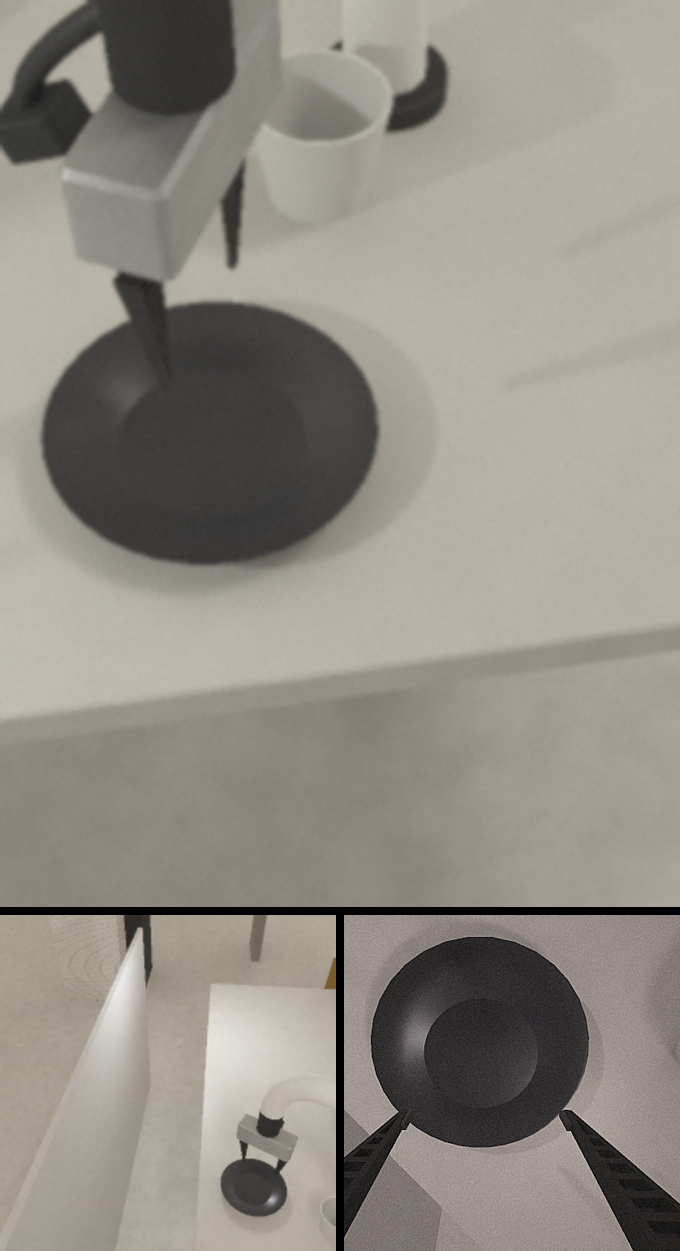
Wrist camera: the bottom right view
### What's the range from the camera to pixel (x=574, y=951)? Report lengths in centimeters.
Approx. 18.5 cm

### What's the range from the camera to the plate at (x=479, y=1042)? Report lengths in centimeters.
Approx. 20.0 cm

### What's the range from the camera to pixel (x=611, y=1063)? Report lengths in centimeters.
Approx. 23.2 cm

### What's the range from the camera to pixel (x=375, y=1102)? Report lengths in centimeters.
Approx. 21.4 cm

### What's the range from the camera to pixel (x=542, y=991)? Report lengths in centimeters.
Approx. 18.1 cm

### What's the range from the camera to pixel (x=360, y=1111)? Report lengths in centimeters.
Approx. 21.6 cm

